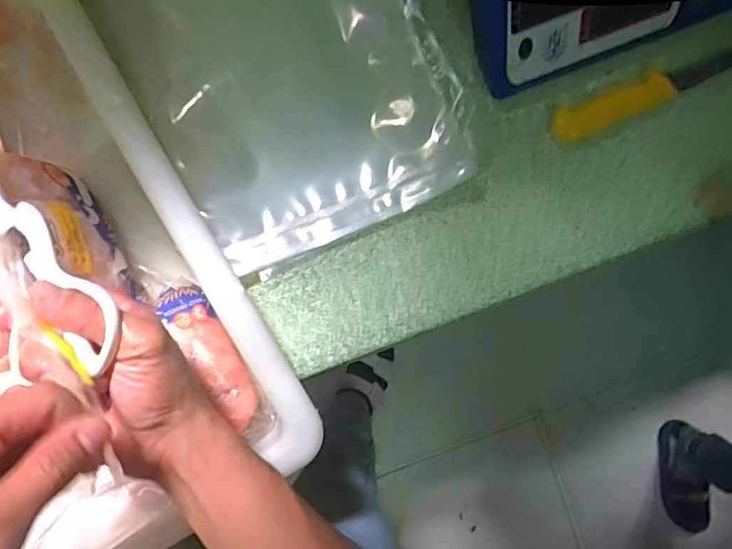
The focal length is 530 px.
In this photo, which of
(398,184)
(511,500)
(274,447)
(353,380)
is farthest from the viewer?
(511,500)

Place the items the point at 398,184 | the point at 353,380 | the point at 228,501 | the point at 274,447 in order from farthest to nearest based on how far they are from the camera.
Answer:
the point at 353,380, the point at 398,184, the point at 274,447, the point at 228,501

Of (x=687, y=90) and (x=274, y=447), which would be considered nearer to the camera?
(x=274, y=447)

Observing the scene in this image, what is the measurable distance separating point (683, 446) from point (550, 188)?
1.10 m

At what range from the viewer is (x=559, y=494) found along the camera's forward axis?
1369 mm

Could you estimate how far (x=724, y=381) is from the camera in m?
1.56

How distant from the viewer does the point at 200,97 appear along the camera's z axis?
49.8 centimetres

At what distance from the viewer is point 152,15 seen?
1.616 ft

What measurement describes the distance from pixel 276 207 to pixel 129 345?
21.9cm

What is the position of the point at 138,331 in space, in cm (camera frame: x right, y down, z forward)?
(-13.1, 3.3, 30.1)

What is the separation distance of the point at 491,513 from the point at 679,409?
1.799 ft

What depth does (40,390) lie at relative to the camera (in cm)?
24.4

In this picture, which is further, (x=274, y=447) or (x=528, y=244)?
(x=528, y=244)

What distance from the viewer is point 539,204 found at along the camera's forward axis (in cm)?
51.7

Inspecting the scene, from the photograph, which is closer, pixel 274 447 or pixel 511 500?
pixel 274 447

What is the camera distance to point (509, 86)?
0.49 metres

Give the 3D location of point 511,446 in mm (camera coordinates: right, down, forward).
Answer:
(370, 436, 1344)

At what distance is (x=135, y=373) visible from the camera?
0.30 meters

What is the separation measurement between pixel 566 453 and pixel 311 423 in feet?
3.77

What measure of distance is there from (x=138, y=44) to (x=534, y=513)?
1.36 m

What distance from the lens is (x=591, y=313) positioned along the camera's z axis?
154.7 centimetres

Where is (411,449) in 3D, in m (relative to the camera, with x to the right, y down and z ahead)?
(0.113, 0.440, 1.324)

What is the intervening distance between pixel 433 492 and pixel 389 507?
12.0 cm
